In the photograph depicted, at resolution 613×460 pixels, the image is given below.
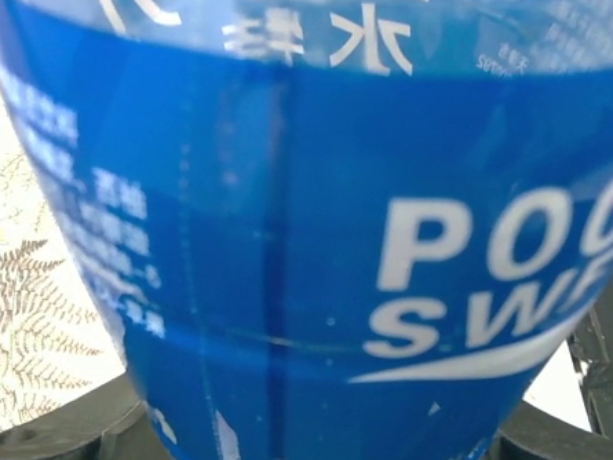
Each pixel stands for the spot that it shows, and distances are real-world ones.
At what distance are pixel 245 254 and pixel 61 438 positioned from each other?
48 mm

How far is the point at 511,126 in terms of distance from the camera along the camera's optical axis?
0.144 ft

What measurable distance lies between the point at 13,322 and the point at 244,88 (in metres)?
0.319

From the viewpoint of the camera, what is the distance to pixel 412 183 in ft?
0.144

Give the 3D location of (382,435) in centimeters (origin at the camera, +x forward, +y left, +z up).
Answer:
(5.8, -0.8, -2.3)

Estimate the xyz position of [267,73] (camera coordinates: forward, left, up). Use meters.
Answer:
(0.044, 0.003, 0.012)

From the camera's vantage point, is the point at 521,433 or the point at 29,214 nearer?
the point at 521,433

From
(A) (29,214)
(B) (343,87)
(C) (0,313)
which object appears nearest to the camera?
(B) (343,87)

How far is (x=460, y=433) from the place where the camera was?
0.062 meters

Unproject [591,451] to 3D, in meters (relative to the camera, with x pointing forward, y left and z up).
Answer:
(0.069, -0.038, -0.029)

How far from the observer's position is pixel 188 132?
0.044 metres

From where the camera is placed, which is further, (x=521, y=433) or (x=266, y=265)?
(x=521, y=433)

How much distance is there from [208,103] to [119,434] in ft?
0.173

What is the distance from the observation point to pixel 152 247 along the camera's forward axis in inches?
1.92

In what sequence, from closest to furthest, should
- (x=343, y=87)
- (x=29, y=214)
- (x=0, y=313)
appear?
(x=343, y=87) → (x=0, y=313) → (x=29, y=214)

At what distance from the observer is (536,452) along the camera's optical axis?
0.212 feet

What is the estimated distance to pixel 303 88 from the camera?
4.3cm

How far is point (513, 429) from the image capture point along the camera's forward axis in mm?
76

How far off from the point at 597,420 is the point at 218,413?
1.051 ft

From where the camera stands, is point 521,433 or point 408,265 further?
point 521,433

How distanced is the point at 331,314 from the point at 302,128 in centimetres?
1.6

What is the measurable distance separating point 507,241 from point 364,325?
0.048 feet

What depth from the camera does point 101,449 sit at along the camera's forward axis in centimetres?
7.1
